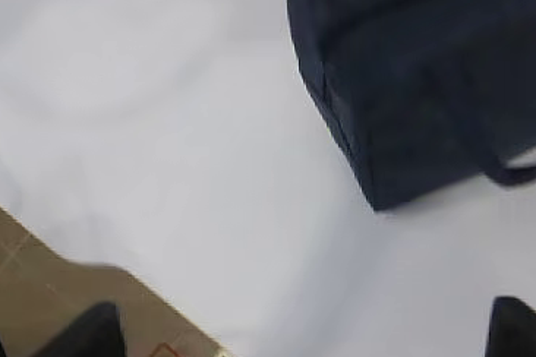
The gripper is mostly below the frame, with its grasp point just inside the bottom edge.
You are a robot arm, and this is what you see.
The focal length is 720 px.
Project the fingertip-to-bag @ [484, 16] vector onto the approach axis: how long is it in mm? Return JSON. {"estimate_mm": 290}
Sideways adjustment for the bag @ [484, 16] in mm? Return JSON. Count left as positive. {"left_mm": -104}
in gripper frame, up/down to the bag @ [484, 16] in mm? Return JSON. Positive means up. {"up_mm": 2}
